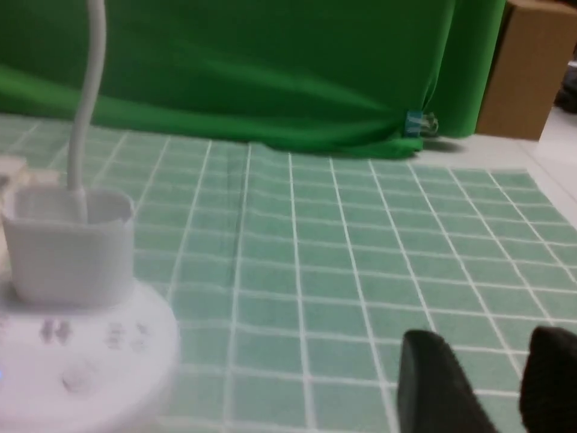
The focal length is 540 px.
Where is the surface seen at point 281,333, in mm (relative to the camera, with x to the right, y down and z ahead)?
(-5, 81, 374)

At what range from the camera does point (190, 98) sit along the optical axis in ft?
2.17

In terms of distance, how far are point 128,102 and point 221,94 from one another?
0.365 feet

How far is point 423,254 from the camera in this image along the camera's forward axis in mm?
487

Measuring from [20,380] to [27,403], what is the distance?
0.01 meters

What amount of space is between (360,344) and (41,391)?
0.20 m

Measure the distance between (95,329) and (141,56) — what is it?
0.41m

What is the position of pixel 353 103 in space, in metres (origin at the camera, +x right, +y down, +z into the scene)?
(0.080, -0.140, 0.680)

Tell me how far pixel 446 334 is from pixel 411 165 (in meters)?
0.30

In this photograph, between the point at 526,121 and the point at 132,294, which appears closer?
the point at 132,294

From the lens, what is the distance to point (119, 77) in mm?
639

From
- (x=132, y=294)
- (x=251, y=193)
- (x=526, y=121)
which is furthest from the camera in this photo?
(x=526, y=121)

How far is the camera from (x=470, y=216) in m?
0.56

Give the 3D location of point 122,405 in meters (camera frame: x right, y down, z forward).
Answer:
(-0.081, 0.092, 0.265)

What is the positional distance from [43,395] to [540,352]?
23.0 cm

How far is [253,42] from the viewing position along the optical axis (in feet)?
2.07

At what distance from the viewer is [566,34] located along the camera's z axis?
716 mm

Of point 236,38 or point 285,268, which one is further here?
point 236,38

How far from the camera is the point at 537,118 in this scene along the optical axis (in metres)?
0.78

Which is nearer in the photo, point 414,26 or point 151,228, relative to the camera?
point 151,228

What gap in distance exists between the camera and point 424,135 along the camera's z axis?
2.457 ft

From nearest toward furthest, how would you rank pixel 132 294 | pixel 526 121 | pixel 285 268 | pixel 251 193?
1. pixel 132 294
2. pixel 285 268
3. pixel 251 193
4. pixel 526 121

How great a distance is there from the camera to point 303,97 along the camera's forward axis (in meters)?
0.67
